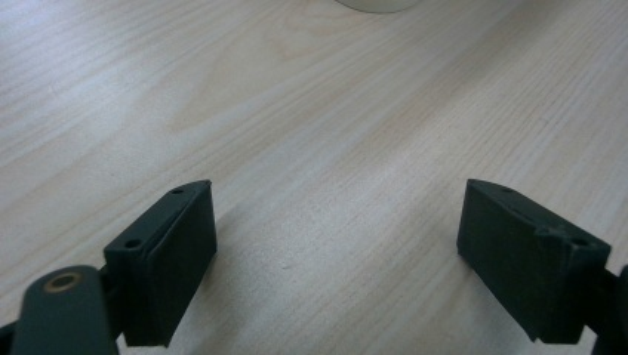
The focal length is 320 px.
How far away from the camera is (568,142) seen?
0.125 meters

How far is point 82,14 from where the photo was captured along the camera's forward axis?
6.26 inches

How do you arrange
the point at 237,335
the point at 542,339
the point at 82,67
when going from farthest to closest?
the point at 82,67 → the point at 237,335 → the point at 542,339

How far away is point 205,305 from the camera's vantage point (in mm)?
95

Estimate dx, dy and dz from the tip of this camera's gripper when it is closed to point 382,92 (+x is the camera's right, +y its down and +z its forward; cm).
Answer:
(1.9, -4.4, 2.2)

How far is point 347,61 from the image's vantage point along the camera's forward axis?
0.145 meters

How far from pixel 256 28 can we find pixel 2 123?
11.2 centimetres

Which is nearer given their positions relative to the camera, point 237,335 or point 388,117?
point 237,335

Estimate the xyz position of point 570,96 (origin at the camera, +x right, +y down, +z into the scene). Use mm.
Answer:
(110, -35, 136)

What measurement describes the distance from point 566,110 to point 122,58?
19.4 cm

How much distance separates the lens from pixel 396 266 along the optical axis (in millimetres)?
101

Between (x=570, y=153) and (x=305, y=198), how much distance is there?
10.4cm

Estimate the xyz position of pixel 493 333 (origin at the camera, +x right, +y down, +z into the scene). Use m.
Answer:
(0.052, 0.045, 0.092)

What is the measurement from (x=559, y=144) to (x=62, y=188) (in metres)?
0.186

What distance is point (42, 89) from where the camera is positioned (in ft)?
0.442

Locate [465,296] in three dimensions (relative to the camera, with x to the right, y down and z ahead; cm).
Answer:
(4.6, 3.6, 9.7)

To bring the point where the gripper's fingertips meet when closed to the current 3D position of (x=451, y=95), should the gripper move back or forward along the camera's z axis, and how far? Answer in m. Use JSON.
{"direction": "forward", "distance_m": 0.022}

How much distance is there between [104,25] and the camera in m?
0.155

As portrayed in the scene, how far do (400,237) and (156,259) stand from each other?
0.241 feet

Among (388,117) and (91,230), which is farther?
(388,117)

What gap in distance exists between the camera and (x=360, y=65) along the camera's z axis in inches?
5.65

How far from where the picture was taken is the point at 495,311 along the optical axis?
0.095m

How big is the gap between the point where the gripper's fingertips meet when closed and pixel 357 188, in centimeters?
0.7

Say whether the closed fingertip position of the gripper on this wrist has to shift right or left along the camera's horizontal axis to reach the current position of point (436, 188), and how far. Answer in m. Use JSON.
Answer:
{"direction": "right", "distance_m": 0.034}

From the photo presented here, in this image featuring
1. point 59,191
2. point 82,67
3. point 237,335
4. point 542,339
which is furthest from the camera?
point 82,67

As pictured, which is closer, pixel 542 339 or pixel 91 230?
pixel 542 339

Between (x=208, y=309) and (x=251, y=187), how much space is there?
42 millimetres
